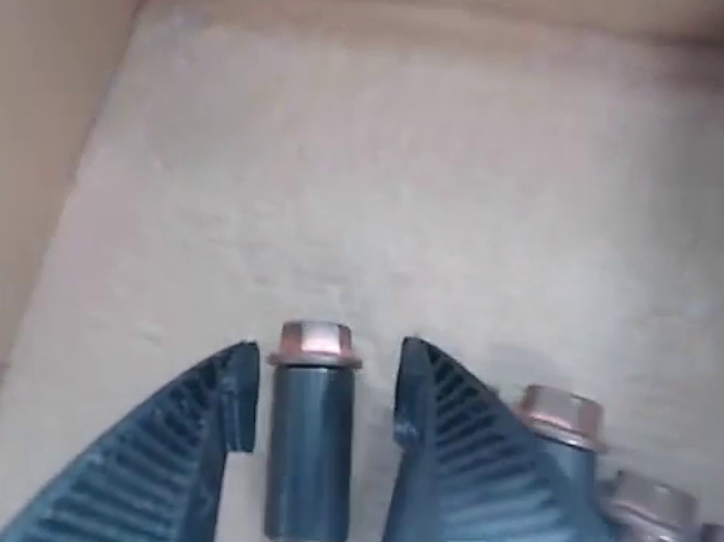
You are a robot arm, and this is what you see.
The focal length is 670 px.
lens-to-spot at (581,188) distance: 6.5 inches
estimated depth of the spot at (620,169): 6.5 inches
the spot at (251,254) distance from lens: 6.9 inches
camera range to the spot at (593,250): 6.4 inches
